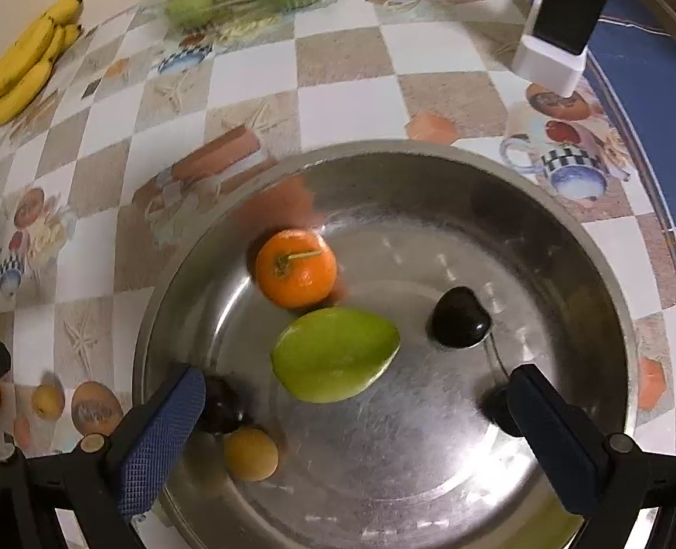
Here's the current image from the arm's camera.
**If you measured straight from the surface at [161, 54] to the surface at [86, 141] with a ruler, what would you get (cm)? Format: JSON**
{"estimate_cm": 10.4}

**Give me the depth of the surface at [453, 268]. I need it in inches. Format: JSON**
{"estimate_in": 6.8}

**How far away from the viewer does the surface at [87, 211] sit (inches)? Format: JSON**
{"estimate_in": 8.6}

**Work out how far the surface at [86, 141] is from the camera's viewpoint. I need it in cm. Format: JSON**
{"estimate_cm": 23.9}

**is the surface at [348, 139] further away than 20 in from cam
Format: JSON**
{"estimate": false}

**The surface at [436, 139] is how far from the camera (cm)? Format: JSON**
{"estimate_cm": 19.2}

